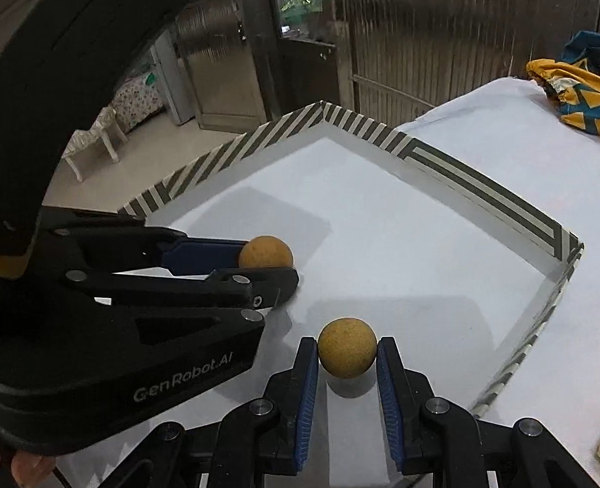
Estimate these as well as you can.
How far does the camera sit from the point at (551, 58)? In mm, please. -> It's 358 millimetres away.
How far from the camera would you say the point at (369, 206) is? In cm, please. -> The point at (369, 206) sits about 19.8 centimetres away.
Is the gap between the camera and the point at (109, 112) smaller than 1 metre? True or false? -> False
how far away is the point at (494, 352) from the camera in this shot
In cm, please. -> About 11.9 centimetres from the camera.
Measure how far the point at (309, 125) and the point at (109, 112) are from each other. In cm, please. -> About 282.1 centimetres apart.
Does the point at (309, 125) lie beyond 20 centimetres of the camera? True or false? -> True
